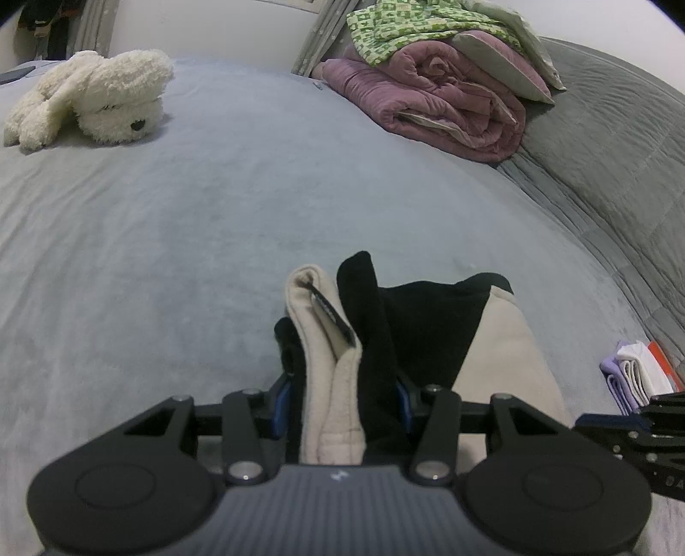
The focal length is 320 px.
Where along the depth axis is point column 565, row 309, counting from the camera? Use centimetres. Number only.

36.3

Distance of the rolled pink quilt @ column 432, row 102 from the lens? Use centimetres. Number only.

69.5

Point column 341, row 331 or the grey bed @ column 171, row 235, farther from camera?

grey bed @ column 171, row 235

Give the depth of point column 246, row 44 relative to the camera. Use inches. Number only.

62.6

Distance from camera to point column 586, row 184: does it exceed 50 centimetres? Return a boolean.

true

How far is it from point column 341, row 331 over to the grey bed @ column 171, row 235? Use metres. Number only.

0.151

